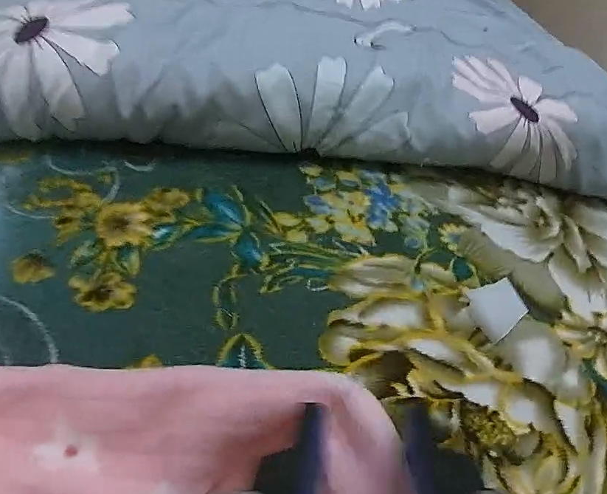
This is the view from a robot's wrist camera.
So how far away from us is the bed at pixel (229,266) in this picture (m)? Depth: 0.274 m.
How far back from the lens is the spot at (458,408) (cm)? Around 22.8 cm.
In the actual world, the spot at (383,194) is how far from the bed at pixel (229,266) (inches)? Straight line: 5.6 in.
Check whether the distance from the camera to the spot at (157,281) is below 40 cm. Yep
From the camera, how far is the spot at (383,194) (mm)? The spot at (383,194) sits about 351 mm away.
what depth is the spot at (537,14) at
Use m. It's about 2.241 m away.
